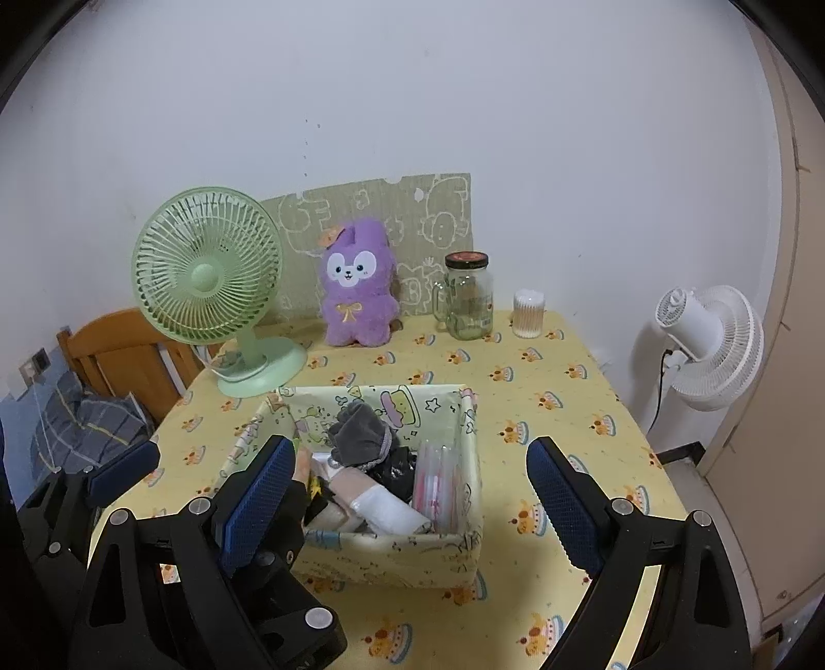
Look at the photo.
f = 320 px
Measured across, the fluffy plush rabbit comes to 12.1 centimeters.
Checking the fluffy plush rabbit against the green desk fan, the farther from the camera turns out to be the fluffy plush rabbit.
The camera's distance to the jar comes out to 51.0 centimeters.
